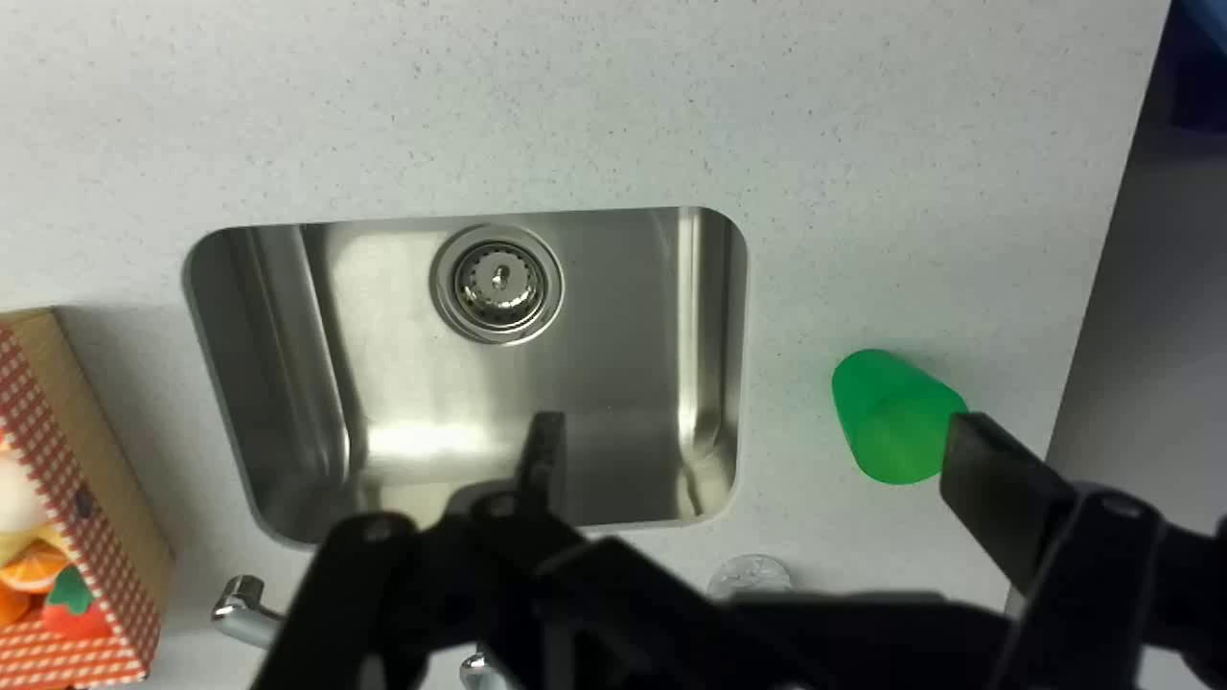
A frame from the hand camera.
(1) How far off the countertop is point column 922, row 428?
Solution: 10.1 cm
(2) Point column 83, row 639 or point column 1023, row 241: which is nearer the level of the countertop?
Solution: point column 1023, row 241
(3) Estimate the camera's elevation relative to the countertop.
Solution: 45.9 cm
